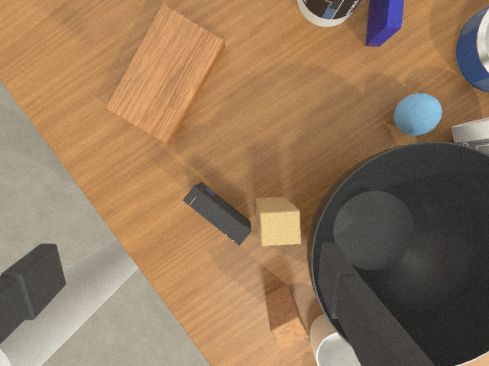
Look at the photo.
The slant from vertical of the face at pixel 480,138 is 30 degrees.
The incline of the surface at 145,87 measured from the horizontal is 0 degrees.
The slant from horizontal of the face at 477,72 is 90 degrees.
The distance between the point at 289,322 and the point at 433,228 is 176 millimetres.
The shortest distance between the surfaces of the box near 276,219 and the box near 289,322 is 70 millimetres.
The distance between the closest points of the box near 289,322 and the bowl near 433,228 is 24 millimetres.
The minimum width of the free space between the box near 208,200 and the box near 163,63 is 51 millimetres.
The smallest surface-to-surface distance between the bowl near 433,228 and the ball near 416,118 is 32 millimetres.
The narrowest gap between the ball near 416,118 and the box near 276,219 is 131 millimetres.
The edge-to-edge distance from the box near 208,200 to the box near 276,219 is 7 millimetres.
